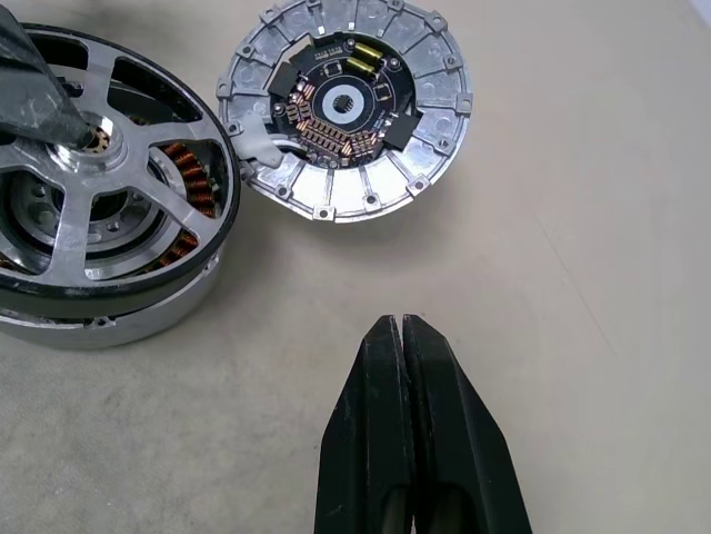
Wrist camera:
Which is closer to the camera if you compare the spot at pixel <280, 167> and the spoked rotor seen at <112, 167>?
the spoked rotor seen at <112, 167>

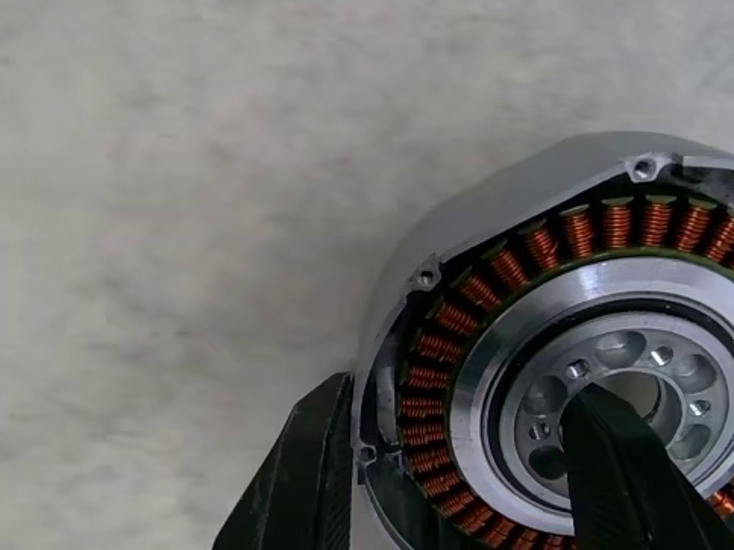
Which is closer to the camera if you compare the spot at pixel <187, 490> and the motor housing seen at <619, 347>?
the motor housing seen at <619, 347>

